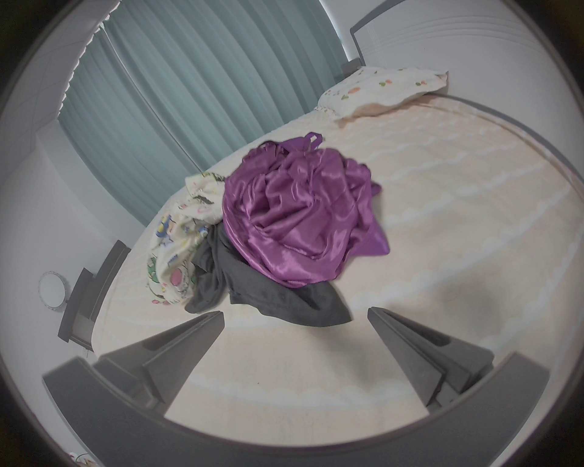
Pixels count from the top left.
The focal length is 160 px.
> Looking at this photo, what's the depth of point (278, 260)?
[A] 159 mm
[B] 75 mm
A
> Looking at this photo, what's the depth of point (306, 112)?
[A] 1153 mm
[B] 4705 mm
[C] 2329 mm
A
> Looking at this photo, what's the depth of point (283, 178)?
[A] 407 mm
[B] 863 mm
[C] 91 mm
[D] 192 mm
D
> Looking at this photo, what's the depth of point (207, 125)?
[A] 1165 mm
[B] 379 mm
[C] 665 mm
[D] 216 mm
A
